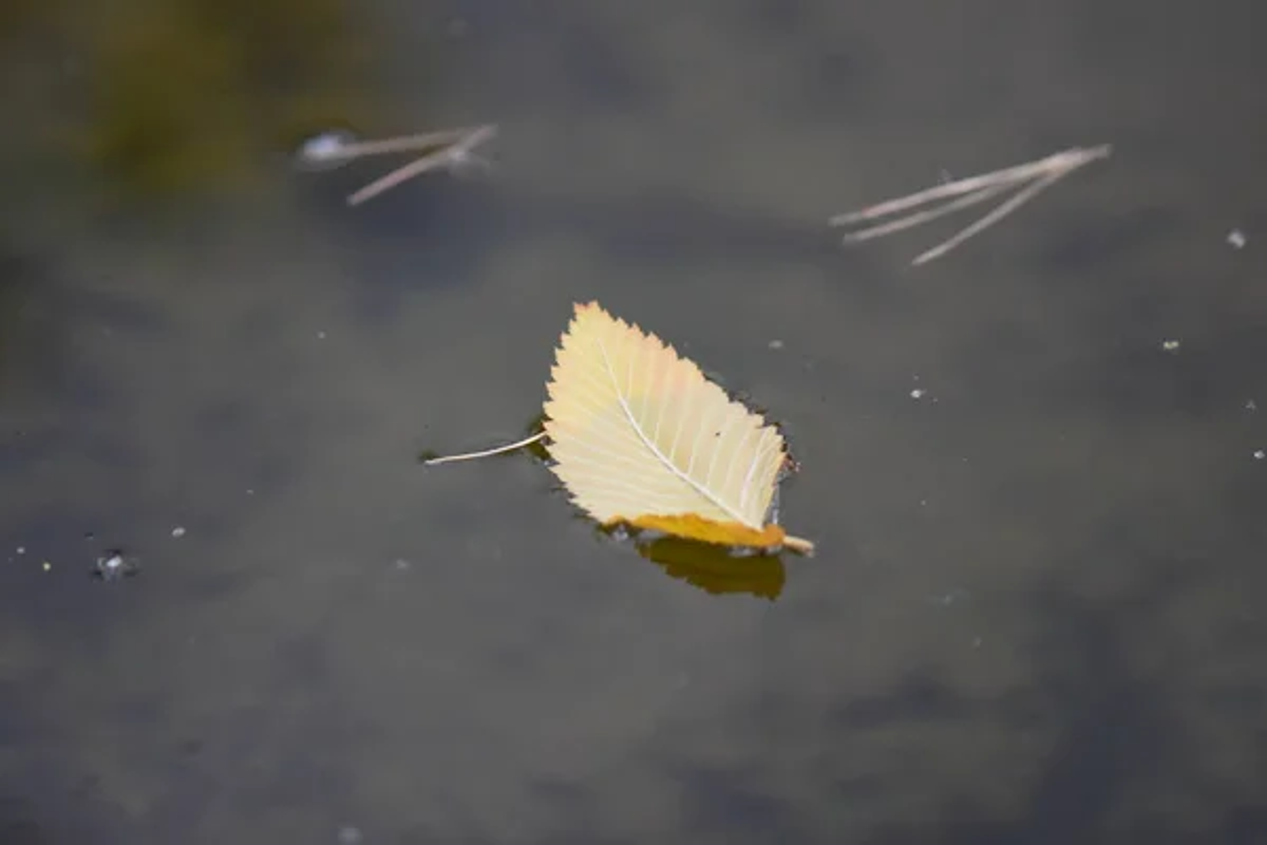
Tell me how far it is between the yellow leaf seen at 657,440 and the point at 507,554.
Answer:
1.3 inches
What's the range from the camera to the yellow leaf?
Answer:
14.9 inches
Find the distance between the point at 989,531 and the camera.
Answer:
14.6 inches
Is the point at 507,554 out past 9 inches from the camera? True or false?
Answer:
True
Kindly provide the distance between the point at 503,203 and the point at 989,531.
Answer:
4.2 inches
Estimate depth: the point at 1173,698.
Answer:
14.1 inches
